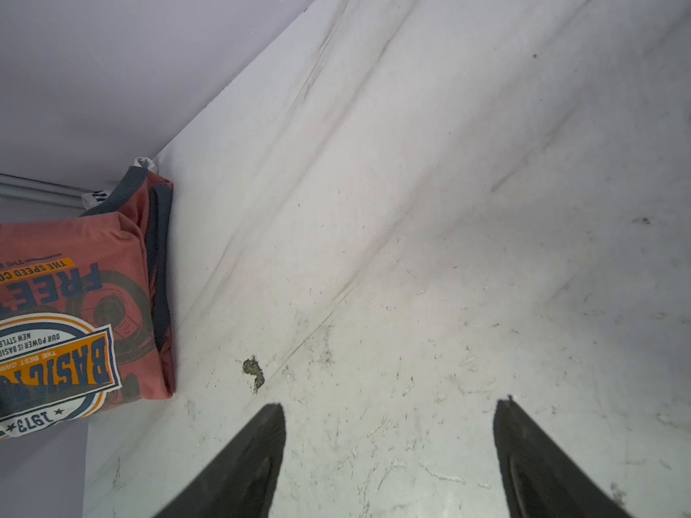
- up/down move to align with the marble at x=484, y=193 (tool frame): up: 4.8 centimetres
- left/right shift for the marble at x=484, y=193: right: 4.9 centimetres
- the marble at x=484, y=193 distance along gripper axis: 8.2 centimetres
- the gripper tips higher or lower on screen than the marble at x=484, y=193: lower
